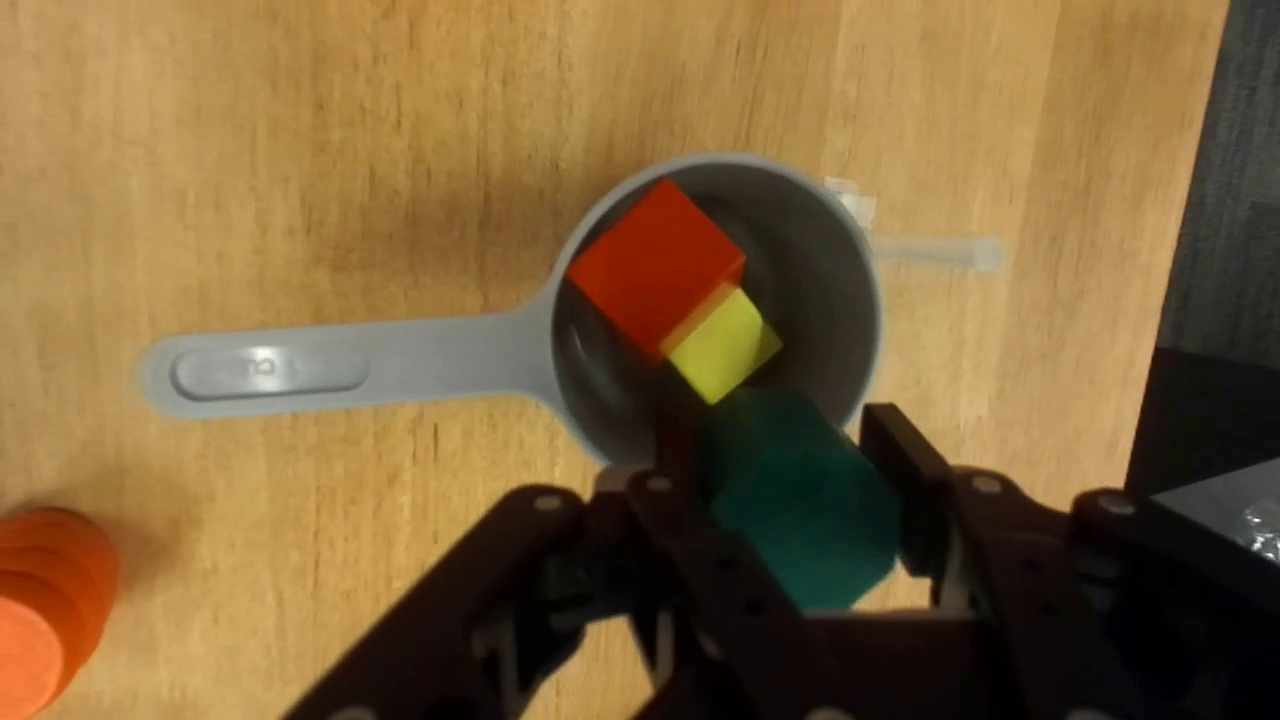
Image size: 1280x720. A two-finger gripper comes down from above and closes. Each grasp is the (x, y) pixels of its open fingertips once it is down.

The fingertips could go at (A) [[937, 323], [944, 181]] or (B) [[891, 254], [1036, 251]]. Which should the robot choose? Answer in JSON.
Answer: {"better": "A", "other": "slips"}

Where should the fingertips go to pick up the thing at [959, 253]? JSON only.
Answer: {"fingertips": [[942, 315], [948, 189]]}

